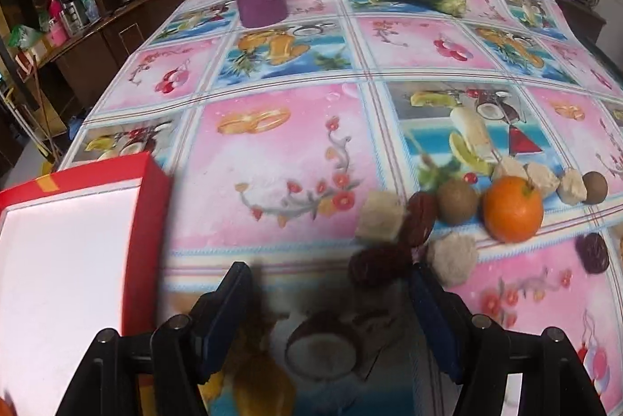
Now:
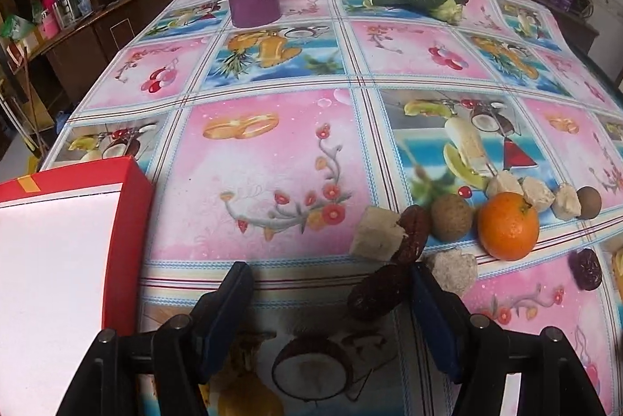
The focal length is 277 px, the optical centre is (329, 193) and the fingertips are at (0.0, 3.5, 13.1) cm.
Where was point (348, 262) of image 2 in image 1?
[359, 246]
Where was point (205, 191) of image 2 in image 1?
[221, 183]
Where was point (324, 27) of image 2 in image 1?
[331, 24]
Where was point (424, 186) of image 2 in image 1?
[430, 172]
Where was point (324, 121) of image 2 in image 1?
[333, 113]
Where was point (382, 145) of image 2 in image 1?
[389, 135]
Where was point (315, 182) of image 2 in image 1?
[326, 171]
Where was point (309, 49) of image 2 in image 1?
[317, 46]
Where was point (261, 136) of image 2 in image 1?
[273, 130]
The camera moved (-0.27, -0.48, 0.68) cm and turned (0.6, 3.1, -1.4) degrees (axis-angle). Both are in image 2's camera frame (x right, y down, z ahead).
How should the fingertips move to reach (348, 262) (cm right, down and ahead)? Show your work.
Same point in image 1: (359, 246)
Lens distortion: small
With the camera's turn undone = (359, 246) rotated by (-0.6, -3.1, 1.4) degrees = (343, 249)
Shift in y = 249 − 262 = -13 px
Pixels from centre = 249 − 193 = 56 px
Depth = (focal length × move down − pixels from centre × move ahead) / shift = (277 × (-0.48) − 56 × 0.68) / (-13) = (-132.96 − 38.08) / (-13) = -171.04 / (-13) = 13.2 cm
Right of the camera = (x − centre x) × depth / focal length = (348 − 329) × 13.2 / 277 = 0.9 cm
Down from the camera = (y − centre y) × depth / focal length = (262 − 193) × 13.2 / 277 = 3.3 cm
Offset = (right, down, depth) − fingertips = (0.9, 3.3, 13.2) − (0.0, 3.5, 13.1) = (0.9, -0.2, 0.1) cm
If I closed now, would that point be between the fingertips? yes
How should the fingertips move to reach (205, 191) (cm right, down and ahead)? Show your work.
Same point in image 1: (221, 183)
Lens distortion: small
With the camera's turn undone = (221, 183) rotated by (-0.6, -3.1, 1.4) degrees = (204, 183)
Shift in y = 183 − 191 = -8 px, too small to triangulate
Depth ≈ 14.9 cm
Right of the camera ≈ -7.2 cm
Down from the camera ≈ -0.1 cm
Offset = (right, down, depth) − fingertips = (-7.2, -0.1, 14.9) − (0.0, 3.5, 13.1) = (-7.2, -3.6, 1.8) cm
If I closed now, would that point be between the fingertips? no
